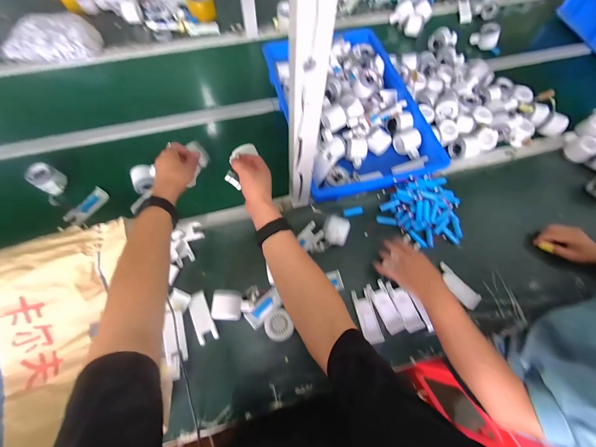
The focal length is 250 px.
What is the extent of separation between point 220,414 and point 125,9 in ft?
4.353

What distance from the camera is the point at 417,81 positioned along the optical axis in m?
0.778

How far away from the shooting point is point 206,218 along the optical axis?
2.063 feet

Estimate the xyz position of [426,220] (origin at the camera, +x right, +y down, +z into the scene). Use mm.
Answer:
(314, -7, 611)

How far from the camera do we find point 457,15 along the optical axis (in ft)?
3.463

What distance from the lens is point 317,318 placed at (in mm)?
380

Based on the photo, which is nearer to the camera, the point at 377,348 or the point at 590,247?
the point at 377,348

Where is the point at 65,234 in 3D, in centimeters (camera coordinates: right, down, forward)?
(-45.4, 2.1, 48.9)

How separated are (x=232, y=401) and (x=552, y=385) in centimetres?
53.7

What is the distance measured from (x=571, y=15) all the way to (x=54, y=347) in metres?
1.968

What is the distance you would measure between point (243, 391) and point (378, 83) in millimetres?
840

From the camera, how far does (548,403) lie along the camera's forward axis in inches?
14.74

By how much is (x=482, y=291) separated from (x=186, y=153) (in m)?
0.747

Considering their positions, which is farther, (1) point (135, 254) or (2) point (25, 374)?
(2) point (25, 374)

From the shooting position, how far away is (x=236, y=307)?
0.528 metres

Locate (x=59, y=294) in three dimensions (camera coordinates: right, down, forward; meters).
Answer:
(-0.455, 0.136, 0.478)

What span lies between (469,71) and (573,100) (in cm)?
65.1

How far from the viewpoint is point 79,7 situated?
951 mm

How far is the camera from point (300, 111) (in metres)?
0.350

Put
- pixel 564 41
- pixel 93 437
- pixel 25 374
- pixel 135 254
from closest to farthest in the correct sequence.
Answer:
pixel 93 437
pixel 135 254
pixel 25 374
pixel 564 41

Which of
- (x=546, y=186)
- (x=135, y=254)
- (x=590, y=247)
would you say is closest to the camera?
(x=135, y=254)

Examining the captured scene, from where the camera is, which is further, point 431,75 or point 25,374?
point 431,75

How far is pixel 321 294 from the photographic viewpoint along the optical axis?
401 millimetres
